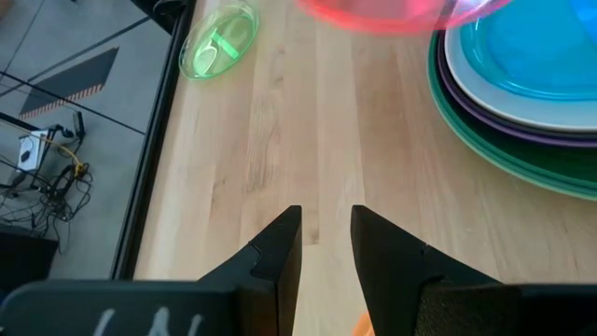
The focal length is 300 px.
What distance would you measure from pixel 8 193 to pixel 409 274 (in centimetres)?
333.7

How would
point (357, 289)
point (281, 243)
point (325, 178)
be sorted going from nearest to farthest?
point (281, 243), point (357, 289), point (325, 178)

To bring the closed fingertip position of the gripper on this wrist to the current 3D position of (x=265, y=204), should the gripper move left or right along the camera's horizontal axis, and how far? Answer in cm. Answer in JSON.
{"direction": "left", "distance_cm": 5.0}

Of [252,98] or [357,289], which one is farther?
[252,98]

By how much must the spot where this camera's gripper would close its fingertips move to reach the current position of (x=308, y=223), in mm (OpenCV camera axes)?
(-3, 34, 199)

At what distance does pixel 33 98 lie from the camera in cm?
306.9

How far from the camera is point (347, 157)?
1.048ft

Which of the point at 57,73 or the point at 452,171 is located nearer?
the point at 452,171

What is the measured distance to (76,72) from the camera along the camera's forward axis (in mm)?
2843

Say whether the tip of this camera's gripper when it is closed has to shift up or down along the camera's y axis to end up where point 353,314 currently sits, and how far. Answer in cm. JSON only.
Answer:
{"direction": "down", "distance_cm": 10.3}

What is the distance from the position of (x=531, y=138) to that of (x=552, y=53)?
0.080 m

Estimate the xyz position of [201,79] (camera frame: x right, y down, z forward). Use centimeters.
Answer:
(-16.0, -14.6, 48.3)

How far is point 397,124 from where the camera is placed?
30.8 centimetres

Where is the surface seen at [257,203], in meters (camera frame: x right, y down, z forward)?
(-0.049, 0.037, 0.345)

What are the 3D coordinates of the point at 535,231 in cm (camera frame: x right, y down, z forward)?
(17.6, 4.6, 22.4)

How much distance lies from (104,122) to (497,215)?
267.7 cm

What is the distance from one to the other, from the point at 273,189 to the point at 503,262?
0.732ft

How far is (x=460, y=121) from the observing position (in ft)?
0.781

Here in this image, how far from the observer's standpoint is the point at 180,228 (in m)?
0.383

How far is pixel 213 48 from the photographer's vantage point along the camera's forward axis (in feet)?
1.634

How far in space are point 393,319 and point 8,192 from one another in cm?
331.1

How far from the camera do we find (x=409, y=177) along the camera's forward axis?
283mm

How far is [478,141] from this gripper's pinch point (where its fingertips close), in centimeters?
17.5

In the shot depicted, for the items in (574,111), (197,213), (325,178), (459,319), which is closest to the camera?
(459,319)

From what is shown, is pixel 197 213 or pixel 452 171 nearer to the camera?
pixel 452 171

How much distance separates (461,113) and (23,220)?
298.1cm

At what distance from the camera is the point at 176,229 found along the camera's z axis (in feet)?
1.261
